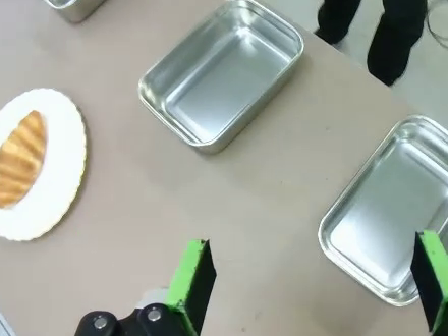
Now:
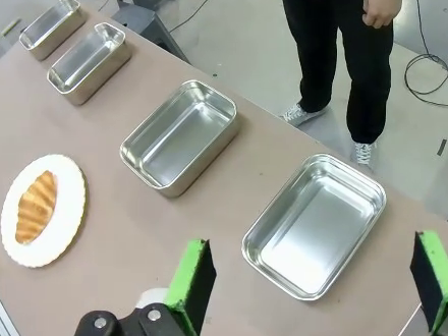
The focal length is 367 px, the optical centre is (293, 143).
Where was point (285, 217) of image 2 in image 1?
[360, 191]
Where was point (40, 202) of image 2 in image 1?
[25, 154]
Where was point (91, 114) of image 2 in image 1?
[92, 35]
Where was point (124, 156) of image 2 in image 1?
[144, 95]
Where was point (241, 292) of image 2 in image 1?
[303, 284]
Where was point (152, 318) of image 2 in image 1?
on the gripper
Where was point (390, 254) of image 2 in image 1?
out of view
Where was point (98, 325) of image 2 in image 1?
on the gripper
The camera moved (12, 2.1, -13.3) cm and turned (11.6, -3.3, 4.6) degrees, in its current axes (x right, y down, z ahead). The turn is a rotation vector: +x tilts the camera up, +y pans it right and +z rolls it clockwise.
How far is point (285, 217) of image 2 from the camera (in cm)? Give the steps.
In image 1: (360, 191)
Lens distortion: small
Without the rotation = (360, 191) rotated by (-11.6, 3.3, -4.6) degrees = (393, 264)
Parallax in x = 393 - 285 = 108 px
Pixels from centre = 393 - 293 = 100 px
Depth = (focal length · move right - pixels from centre · move ahead) / parallax = (367 · 12 - 100 · (-13.3)) / 108 = (4404 - (-1330)) / 108 = 5734 / 108 = 53.1 cm
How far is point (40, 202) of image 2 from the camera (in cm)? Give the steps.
In image 1: (25, 154)
Lens distortion: too large to triangulate
Depth ≈ 53.5 cm
